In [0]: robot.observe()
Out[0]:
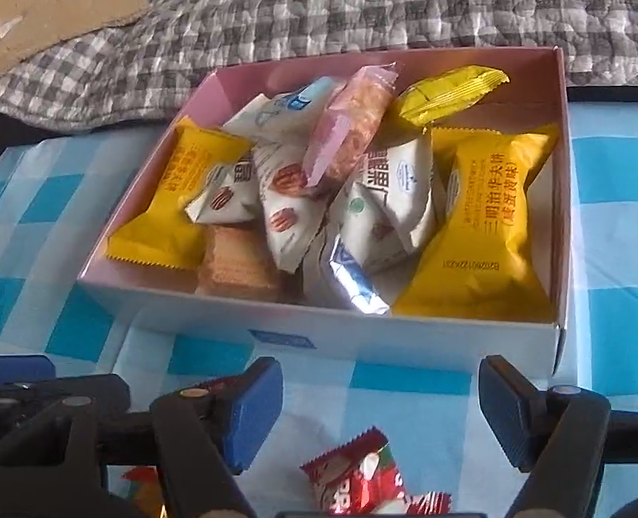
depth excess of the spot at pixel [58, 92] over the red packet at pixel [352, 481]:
0.319 m.
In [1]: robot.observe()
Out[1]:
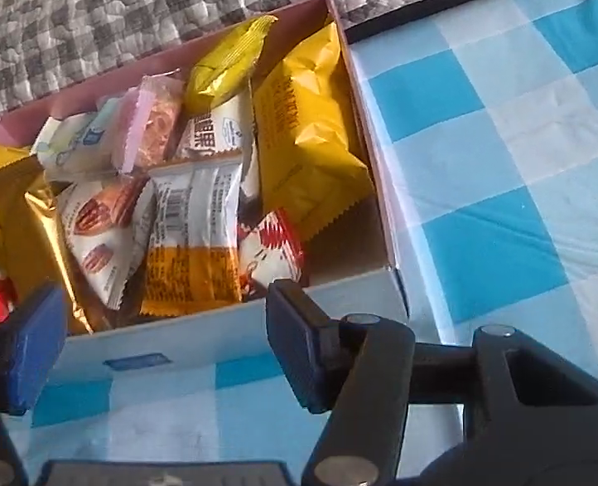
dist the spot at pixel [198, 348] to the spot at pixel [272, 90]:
0.131 m.
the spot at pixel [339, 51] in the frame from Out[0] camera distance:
0.374 m.
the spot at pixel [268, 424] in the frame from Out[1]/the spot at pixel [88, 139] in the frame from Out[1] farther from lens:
The spot at pixel [88, 139] in the frame from Out[1].
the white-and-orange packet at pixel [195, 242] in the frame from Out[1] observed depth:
0.270 m.
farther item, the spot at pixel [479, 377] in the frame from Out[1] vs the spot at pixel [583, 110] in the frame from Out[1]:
The spot at pixel [583, 110] in the frame from Out[1].
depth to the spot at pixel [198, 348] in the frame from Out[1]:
0.274 m.
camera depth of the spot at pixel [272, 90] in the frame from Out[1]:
0.304 m.
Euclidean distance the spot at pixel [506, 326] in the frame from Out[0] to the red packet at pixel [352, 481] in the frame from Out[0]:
0.082 m.
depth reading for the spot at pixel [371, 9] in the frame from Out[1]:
0.368 m.
